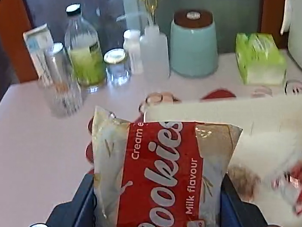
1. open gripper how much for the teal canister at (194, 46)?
11 centimetres
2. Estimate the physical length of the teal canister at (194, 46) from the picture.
16 centimetres
